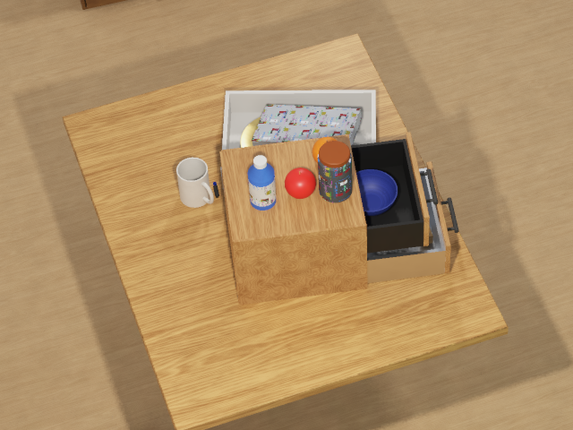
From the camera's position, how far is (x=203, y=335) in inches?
176.42

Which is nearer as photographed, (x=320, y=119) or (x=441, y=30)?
(x=320, y=119)

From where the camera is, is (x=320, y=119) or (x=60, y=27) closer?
(x=320, y=119)

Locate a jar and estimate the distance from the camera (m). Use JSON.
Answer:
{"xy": [335, 171], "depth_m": 4.299}

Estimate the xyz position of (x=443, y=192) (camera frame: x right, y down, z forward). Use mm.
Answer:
(468, -68, 5692)

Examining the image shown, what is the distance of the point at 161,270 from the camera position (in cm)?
460.2

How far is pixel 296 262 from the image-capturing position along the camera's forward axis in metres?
4.428

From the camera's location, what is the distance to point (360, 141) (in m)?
4.822

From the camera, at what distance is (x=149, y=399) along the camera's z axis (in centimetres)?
528.6

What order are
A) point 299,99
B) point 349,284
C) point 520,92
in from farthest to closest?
1. point 520,92
2. point 299,99
3. point 349,284

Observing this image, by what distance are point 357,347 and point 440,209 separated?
1.272 ft

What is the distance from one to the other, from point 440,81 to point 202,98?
4.084 ft

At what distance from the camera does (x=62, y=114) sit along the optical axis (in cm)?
594.3

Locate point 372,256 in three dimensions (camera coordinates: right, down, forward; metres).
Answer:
(0.205, 0.100, 4.591)

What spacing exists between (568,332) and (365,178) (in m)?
1.095

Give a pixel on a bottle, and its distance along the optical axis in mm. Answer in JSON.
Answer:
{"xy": [261, 184], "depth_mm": 4317}

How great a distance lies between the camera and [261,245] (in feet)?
14.306

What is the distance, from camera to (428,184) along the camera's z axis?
15.116ft

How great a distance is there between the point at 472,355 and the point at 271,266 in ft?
3.591
